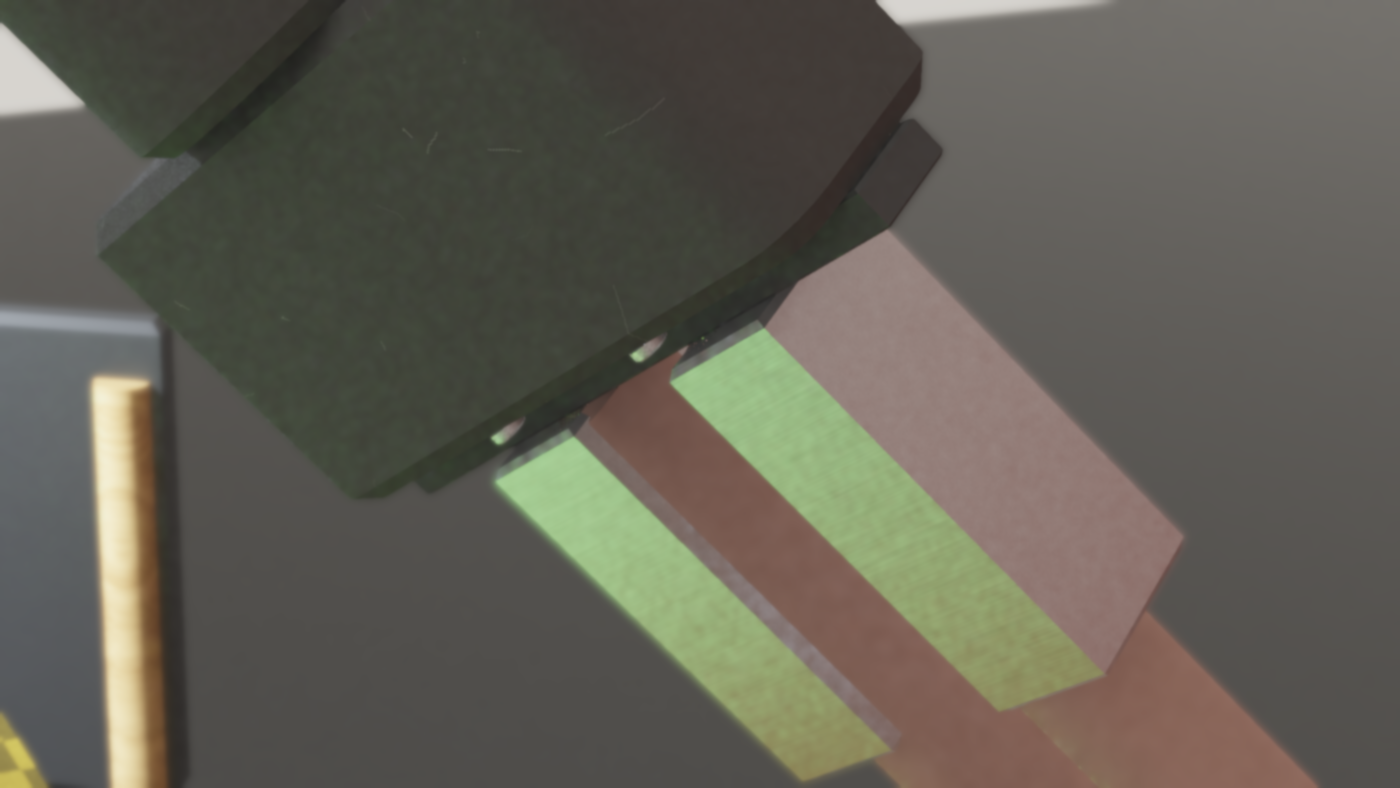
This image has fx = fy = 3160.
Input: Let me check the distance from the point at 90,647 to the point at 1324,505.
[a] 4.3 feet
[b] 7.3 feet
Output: b
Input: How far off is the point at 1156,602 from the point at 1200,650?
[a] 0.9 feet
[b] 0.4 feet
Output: b
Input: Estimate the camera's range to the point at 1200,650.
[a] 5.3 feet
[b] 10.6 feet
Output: b
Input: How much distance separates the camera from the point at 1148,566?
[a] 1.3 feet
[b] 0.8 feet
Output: a
